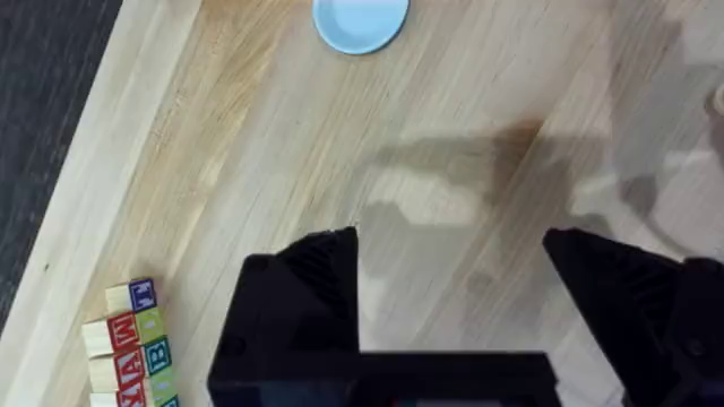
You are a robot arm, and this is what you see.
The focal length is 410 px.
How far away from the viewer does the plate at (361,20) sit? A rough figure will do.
34cm, roughly.
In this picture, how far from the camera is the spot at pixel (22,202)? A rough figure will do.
168cm or so.
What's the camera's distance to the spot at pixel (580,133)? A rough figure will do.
Estimated at 30cm.
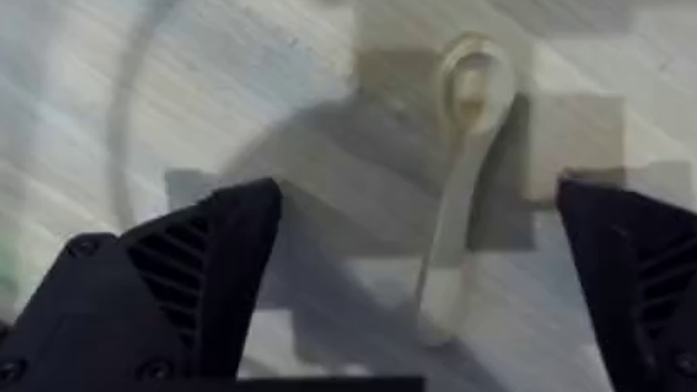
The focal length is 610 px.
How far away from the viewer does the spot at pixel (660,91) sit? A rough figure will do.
19cm, roughly.
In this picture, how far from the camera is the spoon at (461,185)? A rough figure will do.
21cm or so.
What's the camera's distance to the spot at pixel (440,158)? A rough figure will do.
Estimated at 21cm.
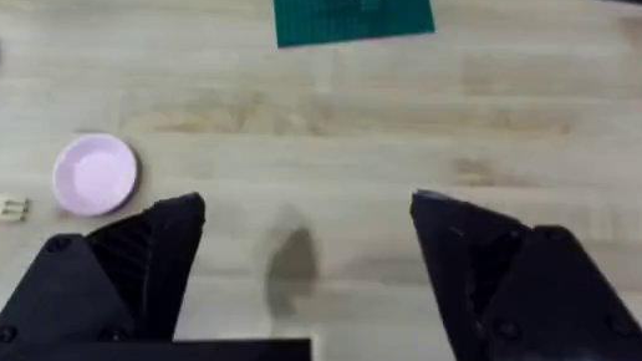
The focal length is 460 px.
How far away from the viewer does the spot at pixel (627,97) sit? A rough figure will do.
44cm, roughly.
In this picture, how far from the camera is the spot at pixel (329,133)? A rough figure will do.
44cm or so.
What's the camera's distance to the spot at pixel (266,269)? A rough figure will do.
Estimated at 41cm.
